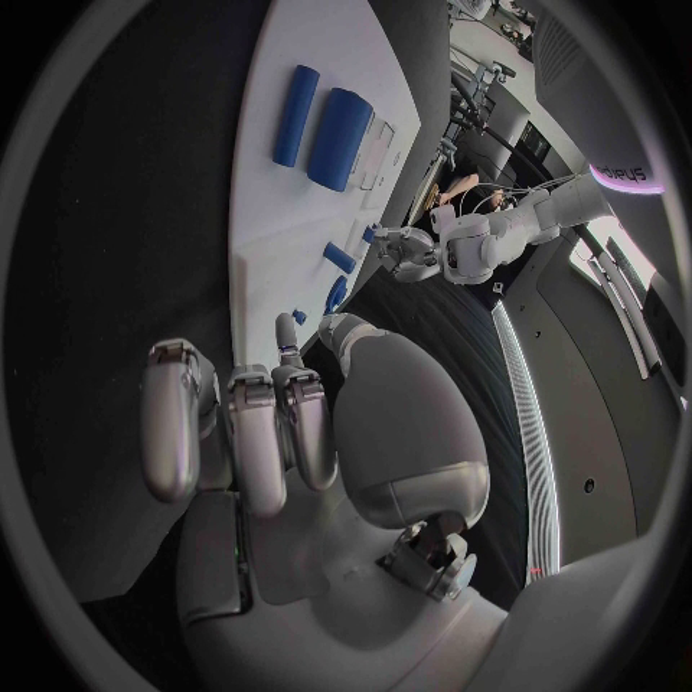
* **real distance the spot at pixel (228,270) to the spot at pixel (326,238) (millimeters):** 113
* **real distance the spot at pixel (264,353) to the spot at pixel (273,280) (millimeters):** 78
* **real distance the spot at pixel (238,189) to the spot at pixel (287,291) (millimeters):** 101
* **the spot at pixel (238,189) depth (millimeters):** 91
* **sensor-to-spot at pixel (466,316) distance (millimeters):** 1889
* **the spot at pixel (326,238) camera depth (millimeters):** 202
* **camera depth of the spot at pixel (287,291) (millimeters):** 187
